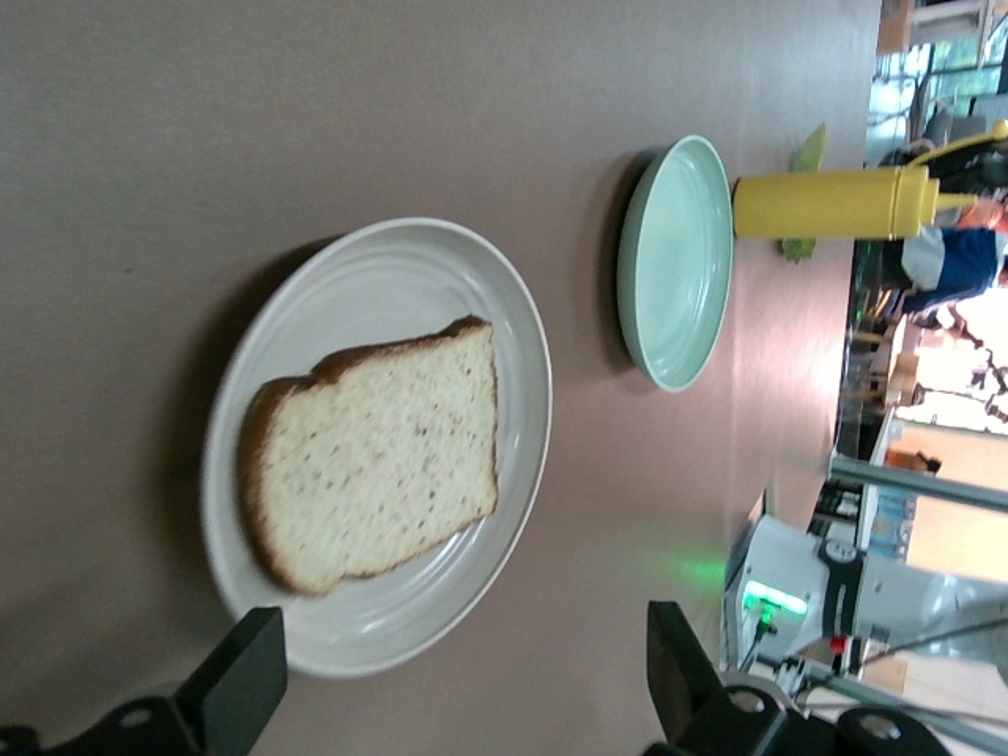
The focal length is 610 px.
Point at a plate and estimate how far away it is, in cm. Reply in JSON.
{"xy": [378, 268], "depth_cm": 25.0}
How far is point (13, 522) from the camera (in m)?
0.17
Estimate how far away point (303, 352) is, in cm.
23.3
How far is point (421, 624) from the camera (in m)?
0.30
